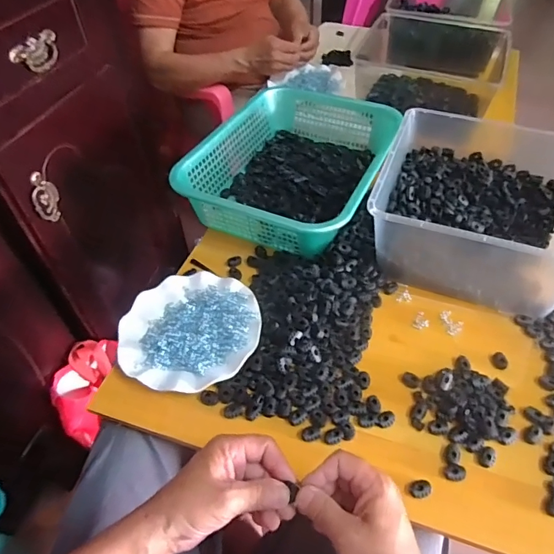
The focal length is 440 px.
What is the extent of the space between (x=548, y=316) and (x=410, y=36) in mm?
881

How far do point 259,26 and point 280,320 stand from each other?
974mm

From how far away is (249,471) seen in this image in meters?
0.417

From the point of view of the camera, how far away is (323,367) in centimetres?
55.8

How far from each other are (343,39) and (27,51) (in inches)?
36.07

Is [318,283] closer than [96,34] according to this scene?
Yes

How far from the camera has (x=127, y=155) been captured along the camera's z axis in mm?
912

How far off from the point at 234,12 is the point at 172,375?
39.46 inches

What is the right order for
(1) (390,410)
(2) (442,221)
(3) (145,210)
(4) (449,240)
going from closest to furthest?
(1) (390,410), (4) (449,240), (2) (442,221), (3) (145,210)

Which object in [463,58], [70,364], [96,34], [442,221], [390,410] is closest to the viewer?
[390,410]

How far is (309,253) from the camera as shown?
658mm

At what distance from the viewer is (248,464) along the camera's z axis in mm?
416

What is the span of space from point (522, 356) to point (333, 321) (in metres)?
0.252

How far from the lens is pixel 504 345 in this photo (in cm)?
57.6

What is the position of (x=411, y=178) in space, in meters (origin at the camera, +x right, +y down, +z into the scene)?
(0.218, -0.159, 0.693)

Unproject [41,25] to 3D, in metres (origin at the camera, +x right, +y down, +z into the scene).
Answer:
(-0.338, -0.362, 0.636)

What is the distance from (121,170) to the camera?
914 mm

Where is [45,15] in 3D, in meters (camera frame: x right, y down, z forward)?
(-0.333, -0.378, 0.638)

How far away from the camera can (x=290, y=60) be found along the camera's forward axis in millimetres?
996

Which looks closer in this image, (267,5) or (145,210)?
(145,210)

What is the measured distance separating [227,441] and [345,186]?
0.502 meters

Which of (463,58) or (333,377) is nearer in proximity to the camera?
(333,377)

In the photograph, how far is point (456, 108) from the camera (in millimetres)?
936
